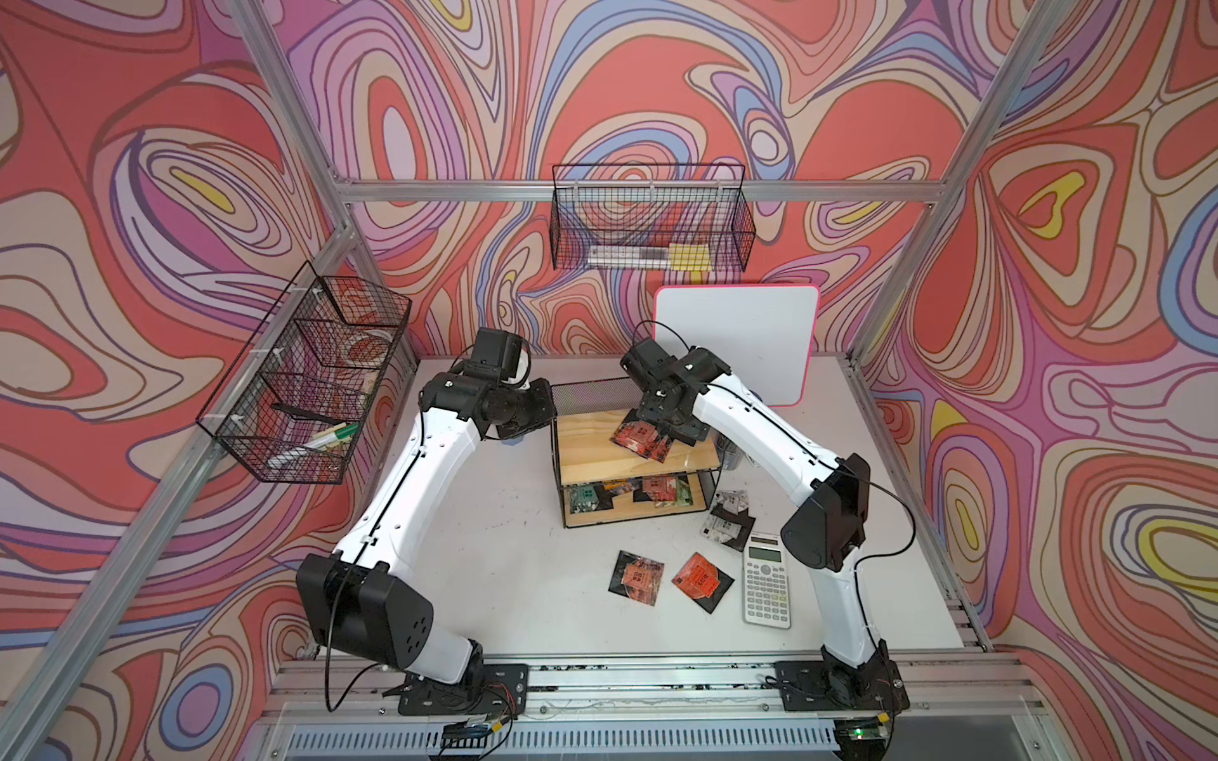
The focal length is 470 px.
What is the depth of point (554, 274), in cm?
108.4
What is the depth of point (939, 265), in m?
0.968
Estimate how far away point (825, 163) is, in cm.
90.0
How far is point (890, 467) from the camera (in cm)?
103.7
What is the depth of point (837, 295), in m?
1.125
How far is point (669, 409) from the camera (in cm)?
64.9
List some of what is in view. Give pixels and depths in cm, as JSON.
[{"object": "white patterned tea bag", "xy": [729, 520], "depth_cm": 92.2}, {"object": "yellow sticky notes", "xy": [682, 252], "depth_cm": 92.4}, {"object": "black wire two-tier shelf", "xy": [601, 477], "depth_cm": 82.2}, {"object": "green tea bag lower shelf", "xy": [583, 498], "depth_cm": 94.6}]
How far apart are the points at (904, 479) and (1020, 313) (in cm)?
42.9
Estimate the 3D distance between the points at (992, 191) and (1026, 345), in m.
0.289
